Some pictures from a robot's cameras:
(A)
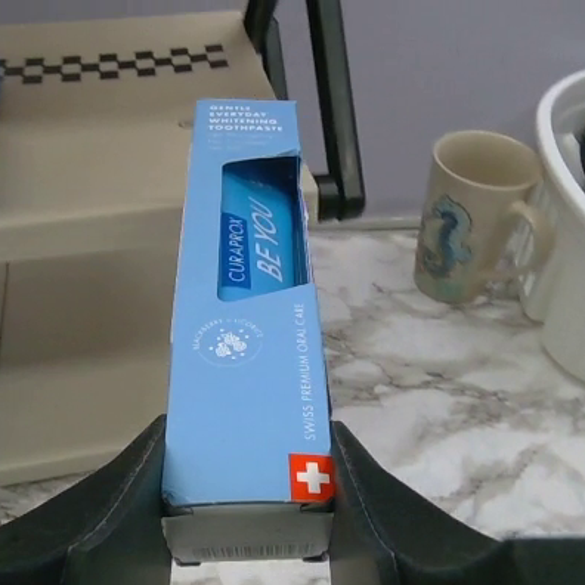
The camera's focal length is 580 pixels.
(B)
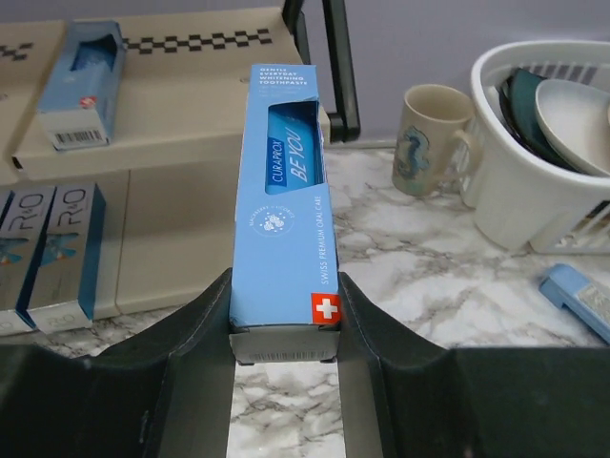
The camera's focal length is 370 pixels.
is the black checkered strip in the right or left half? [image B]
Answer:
Left
